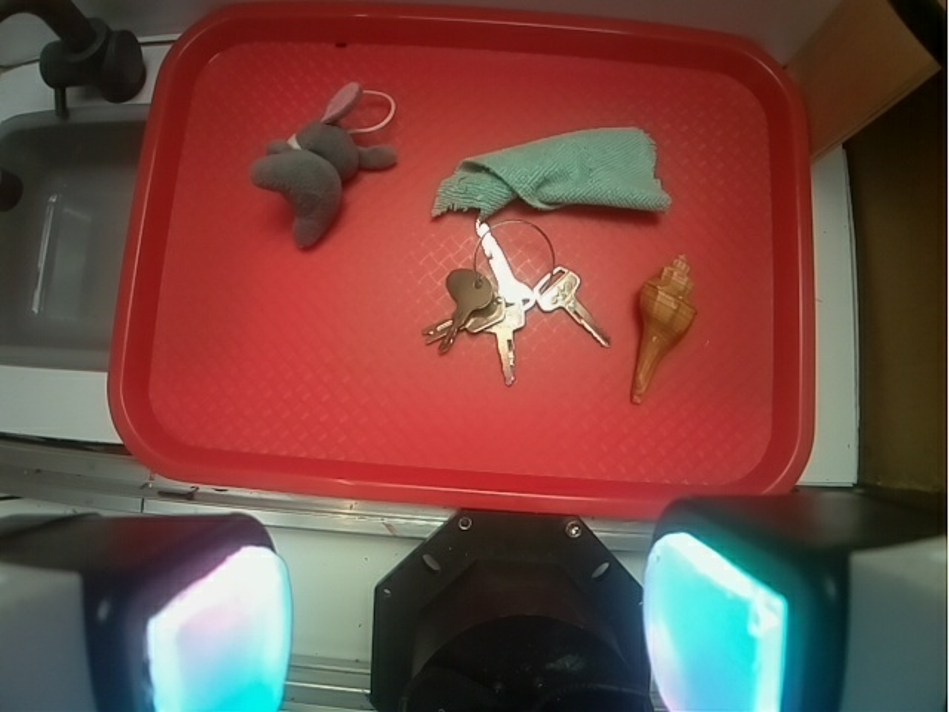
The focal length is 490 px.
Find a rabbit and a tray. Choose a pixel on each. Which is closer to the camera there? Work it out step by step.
Rabbit: at (309, 166), depth ≈ 26.6 cm
Tray: at (298, 430), depth ≈ 29.4 cm
Depths: 26.6 < 29.4
Answer: rabbit
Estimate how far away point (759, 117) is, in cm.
30.6
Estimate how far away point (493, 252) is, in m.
0.299
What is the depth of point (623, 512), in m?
0.276
